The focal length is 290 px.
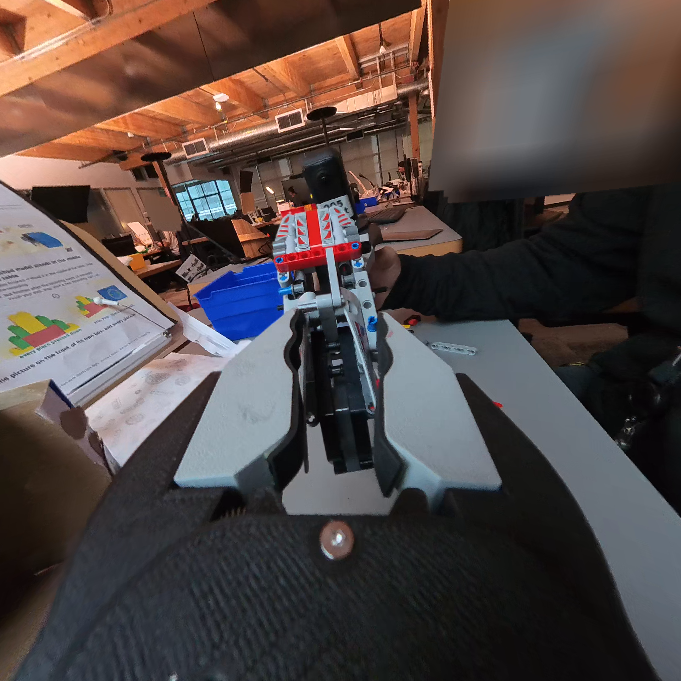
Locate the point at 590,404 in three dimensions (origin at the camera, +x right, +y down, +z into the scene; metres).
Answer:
(0.297, 0.076, 0.339)

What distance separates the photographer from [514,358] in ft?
1.07

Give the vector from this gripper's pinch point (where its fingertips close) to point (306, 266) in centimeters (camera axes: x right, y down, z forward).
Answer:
(-1.8, -2.5, 0.4)

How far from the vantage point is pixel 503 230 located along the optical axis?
1.09 metres

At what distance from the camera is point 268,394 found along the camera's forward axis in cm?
8.4

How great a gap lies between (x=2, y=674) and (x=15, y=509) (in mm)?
83

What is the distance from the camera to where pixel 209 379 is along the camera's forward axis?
90 millimetres

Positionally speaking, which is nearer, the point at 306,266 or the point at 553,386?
the point at 306,266

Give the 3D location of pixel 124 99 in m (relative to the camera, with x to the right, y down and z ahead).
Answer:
(-2.812, -3.140, 3.722)

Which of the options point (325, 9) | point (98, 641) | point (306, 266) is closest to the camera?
point (98, 641)

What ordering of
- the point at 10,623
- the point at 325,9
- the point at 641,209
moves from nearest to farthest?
1. the point at 10,623
2. the point at 641,209
3. the point at 325,9

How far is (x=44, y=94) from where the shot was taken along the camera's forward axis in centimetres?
373.9

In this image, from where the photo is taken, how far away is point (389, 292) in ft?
1.33

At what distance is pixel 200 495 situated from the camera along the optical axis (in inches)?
2.37

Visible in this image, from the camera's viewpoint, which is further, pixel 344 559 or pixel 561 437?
pixel 561 437

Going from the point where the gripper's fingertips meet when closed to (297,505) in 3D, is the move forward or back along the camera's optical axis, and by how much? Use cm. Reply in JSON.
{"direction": "forward", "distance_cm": 6.5}

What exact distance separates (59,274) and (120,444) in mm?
238

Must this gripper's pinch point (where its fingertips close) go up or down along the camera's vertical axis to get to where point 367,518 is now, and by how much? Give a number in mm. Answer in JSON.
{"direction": "down", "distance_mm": 48}

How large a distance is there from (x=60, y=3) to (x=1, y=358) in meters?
5.01

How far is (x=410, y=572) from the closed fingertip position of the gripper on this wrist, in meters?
0.12

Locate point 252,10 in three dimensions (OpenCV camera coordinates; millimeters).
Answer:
(-947, -3542, 3069)

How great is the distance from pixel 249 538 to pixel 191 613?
1.1 cm

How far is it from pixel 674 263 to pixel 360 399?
346mm

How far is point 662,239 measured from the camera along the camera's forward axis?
273 millimetres

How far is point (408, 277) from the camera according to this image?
40.6cm
